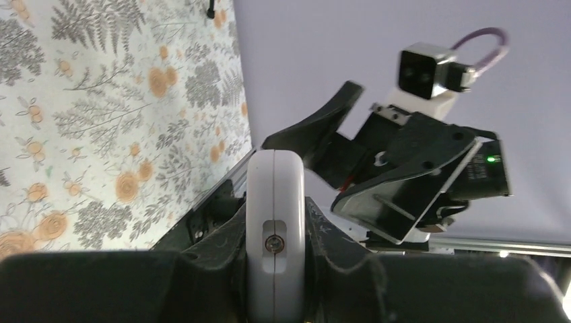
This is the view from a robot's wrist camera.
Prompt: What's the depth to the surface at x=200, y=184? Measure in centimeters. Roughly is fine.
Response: 59 cm

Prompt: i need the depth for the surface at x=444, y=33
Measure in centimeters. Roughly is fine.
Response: 68 cm

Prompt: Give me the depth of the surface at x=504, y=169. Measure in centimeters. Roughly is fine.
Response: 26 cm

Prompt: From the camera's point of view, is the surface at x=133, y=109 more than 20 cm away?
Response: yep

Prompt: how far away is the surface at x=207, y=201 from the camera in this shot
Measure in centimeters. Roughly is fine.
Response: 60 cm

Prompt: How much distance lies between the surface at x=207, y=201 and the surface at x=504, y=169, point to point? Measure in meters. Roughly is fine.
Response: 0.50 m

